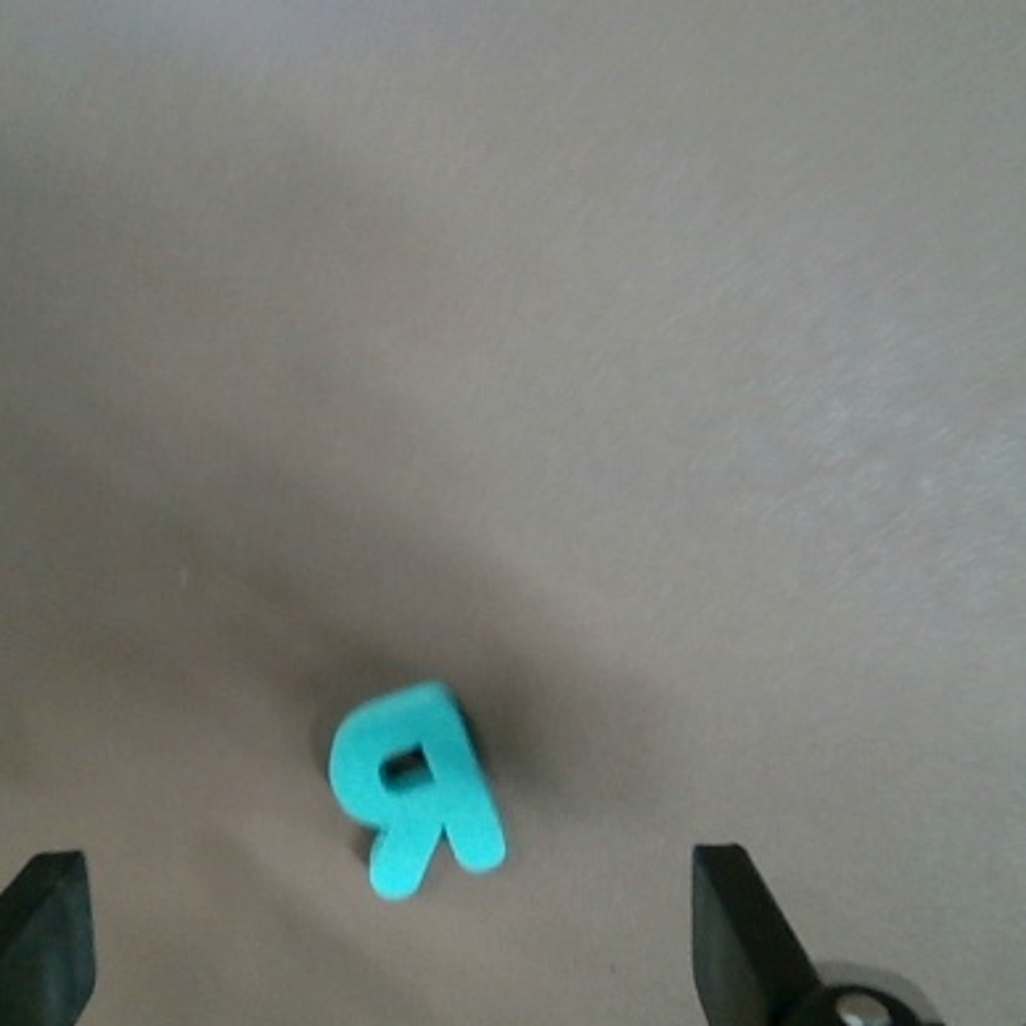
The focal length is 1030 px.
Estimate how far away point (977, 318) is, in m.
0.17
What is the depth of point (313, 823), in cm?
18.8
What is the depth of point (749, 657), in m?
0.18
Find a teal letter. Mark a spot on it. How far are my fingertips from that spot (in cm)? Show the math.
Where the fingertips would meet: at (393, 863), depth ≈ 16.4 cm
Teal letter: at (416, 794), depth ≈ 17.8 cm
Forward = object depth − fingertip depth = 17.8 − 16.4 = 1.4 cm
Right of the fingertips ≈ 0.3 cm
Down from the fingertips ≈ -0.7 cm
Total distance = √(forward² + right² + down²) = √(1.4² + 0.3² + (-0.7)²) = 1.6 cm
